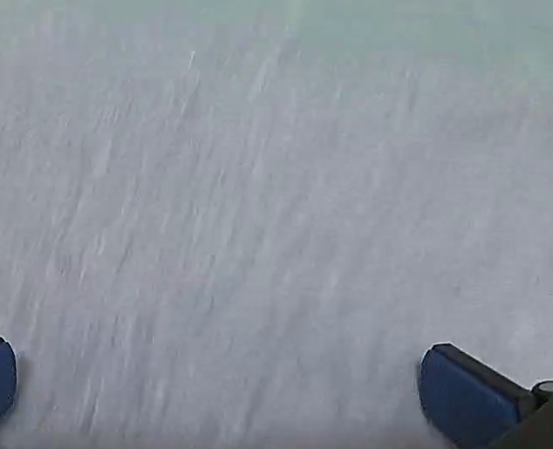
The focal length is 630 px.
So which is further, the surface at (233, 241) or the surface at (291, 377)?
The surface at (233, 241).
What is the true 3D distance from the trousers at (287, 194) to the surface at (133, 54)?
Around 12.5 cm.
Length of the straight line joining the surface at (488, 247) and the surface at (388, 146)?
Around 6.0 cm.
What's the depth of the trousers at (287, 194) in this frame?
Around 21.1 cm.
quick q: the surface at (133, 54) farther from cam than the surface at (229, 147)? (yes/no)
Yes.
